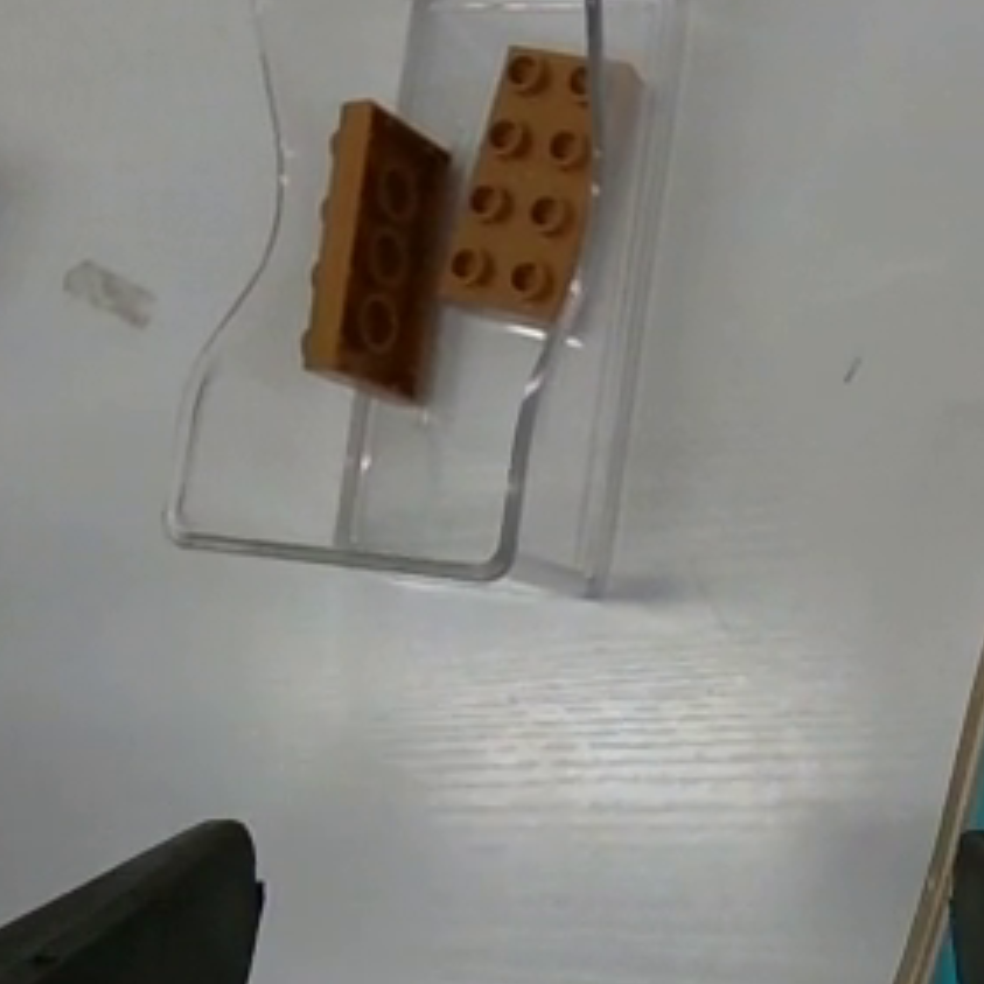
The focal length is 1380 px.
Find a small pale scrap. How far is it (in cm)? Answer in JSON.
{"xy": [103, 288], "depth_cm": 37.2}
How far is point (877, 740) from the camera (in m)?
0.309
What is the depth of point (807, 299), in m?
0.318
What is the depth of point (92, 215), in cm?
37.4
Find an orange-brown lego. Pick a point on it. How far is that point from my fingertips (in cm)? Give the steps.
Where the fingertips would meet: pixel (596, 860), depth ≈ 14.9 cm
Orange-brown lego: pixel (365, 341), depth ≈ 32.3 cm
Forward = object depth - fingertip depth = 32.3 - 14.9 = 17.4 cm
Right of the fingertips ≈ -6.1 cm
Down from the fingertips ≈ -10.0 cm
Distance = √(forward² + right² + down²) = √(17.4² + (-6.1)² + (-10.0)²) = 21.0 cm
